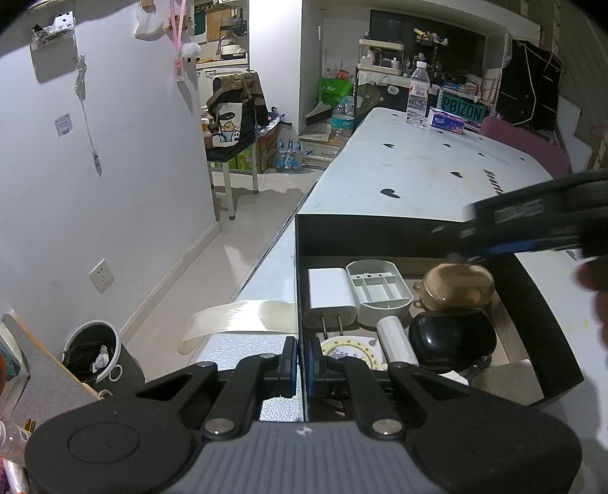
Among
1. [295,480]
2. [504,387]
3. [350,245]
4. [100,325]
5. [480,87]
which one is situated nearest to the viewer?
[295,480]

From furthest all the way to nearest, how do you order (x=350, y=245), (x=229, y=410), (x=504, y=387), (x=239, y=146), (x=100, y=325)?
1. (x=239, y=146)
2. (x=100, y=325)
3. (x=350, y=245)
4. (x=504, y=387)
5. (x=229, y=410)

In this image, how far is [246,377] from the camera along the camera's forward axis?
8.5cm

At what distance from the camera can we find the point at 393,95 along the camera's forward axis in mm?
1628

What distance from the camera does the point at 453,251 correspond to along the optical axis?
252 mm

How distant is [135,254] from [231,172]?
1.140 m

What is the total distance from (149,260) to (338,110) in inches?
66.03

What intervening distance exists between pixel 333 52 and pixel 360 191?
7.405 feet

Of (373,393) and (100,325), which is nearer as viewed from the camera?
(373,393)

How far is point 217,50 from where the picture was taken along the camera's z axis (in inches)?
70.61

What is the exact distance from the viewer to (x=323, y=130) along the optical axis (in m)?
2.038

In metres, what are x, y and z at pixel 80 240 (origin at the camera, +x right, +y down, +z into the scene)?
(-0.707, -0.119, 0.691)

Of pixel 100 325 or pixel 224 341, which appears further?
pixel 100 325

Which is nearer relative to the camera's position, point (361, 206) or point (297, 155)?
point (361, 206)

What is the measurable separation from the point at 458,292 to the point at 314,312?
0.122m

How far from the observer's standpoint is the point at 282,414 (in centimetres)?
17.1

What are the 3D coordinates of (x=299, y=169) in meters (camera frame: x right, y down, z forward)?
(-0.032, -0.827, 2.067)

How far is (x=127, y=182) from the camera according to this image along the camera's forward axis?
2.678 ft

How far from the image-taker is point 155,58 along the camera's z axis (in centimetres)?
67.9

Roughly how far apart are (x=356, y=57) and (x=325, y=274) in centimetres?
241.5

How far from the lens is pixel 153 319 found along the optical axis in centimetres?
108.4

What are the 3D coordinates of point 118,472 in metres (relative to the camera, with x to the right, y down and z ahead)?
(-0.036, 0.038, 0.037)

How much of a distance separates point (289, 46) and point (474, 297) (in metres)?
2.110
